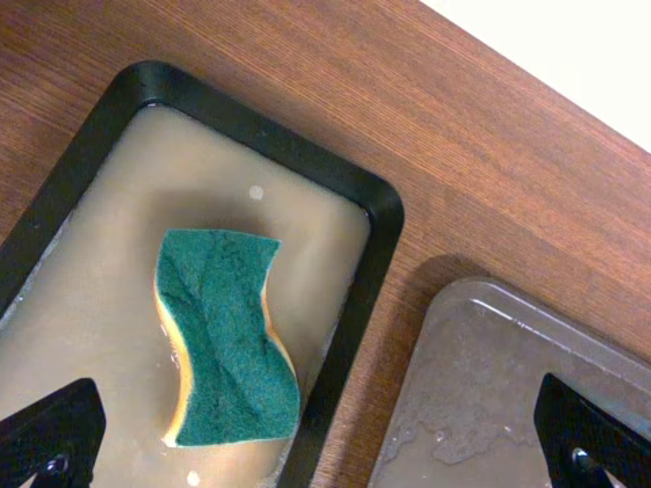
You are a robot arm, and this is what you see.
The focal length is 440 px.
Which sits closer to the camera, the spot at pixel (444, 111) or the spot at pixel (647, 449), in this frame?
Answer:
spot at pixel (647, 449)
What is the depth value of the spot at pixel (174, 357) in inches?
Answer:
10
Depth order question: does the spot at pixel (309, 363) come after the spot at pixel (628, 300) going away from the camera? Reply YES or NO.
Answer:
NO.
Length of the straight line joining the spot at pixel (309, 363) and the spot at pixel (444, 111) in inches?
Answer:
9
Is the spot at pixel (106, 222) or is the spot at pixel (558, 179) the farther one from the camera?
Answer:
spot at pixel (558, 179)
